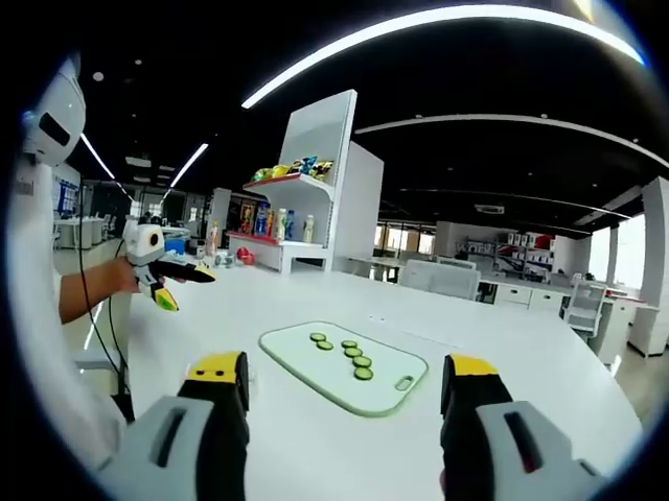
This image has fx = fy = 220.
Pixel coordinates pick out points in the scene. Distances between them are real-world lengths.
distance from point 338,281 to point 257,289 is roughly 47.6 cm
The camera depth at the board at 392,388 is 27.8 cm.
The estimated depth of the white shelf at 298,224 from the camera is 146.8 cm.
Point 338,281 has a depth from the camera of 112.3 cm.
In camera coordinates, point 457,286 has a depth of 106.4 cm.
